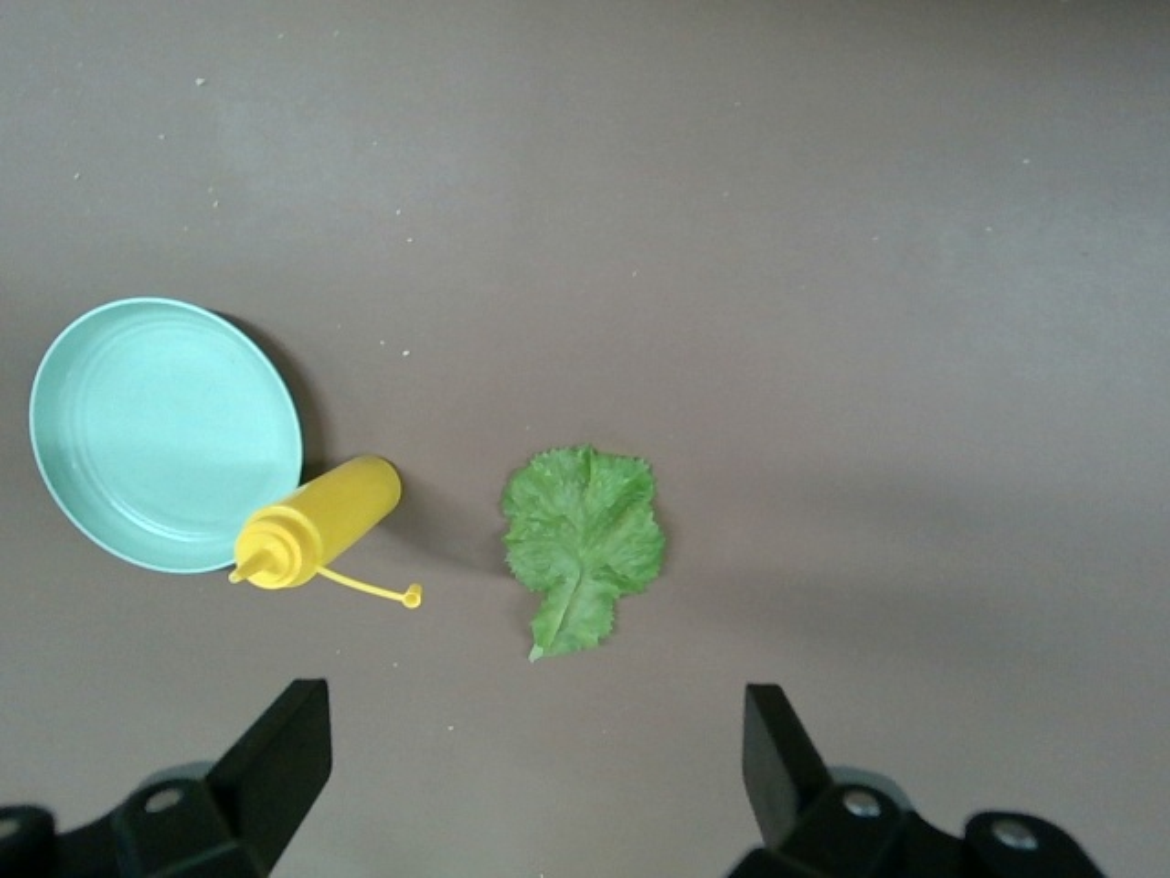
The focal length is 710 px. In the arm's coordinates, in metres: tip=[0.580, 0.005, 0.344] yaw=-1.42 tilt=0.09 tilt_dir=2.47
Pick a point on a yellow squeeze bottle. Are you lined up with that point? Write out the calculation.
Yellow squeeze bottle: pixel (289, 538)
Spot straight below the gripper: (601, 440)
Gap right in the image ≈ -0.159 m
Gap up in the image ≈ -0.026 m
Image right, in the arm's axes = (cos(yaw), sin(yaw)) = (cos(-1.42), sin(-1.42)) = (0.150, -0.989)
Image up, in the arm's axes = (-sin(yaw), cos(yaw)) = (0.989, 0.150)
Move = gap right × image right + gap up × image up = -0.159 × (0.150, -0.989) + (-0.026) × (0.989, 0.150) = (-0.050, 0.153) m
New position = tip + move = (0.580, 0.005) + (-0.050, 0.153) = (0.530, 0.158) m
Length of the move = √((-0.050)² + 0.153²) = 0.161 m
Lined up (within 0.02 m)? 0.161 ≥ 0.02, so no
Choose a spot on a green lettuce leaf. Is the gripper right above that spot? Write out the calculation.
Green lettuce leaf: pixel (587, 544)
Spot straight below the gripper: (601, 440)
Gap right in the image ≈ -0.009 m
Gap up in the image ≈ -0.072 m
Image right, in the arm's axes = (cos(yaw), sin(yaw)) = (cos(-1.42), sin(-1.42)) = (0.150, -0.989)
Image up, in the arm's axes = (-sin(yaw), cos(yaw)) = (0.989, 0.150)
Move = gap right × image right + gap up × image up = -0.009 × (0.150, -0.989) + (-0.072) × (0.989, 0.150) = (-0.073, -0.002) m
New position = tip + move = (0.580, 0.005) + (-0.073, -0.002) = (0.507, 0.003) m
Length of the move = √((-0.073)² + (-0.002)²) = 0.073 m
Lined up (within 0.02 m)? 0.073 ≥ 0.02, so no
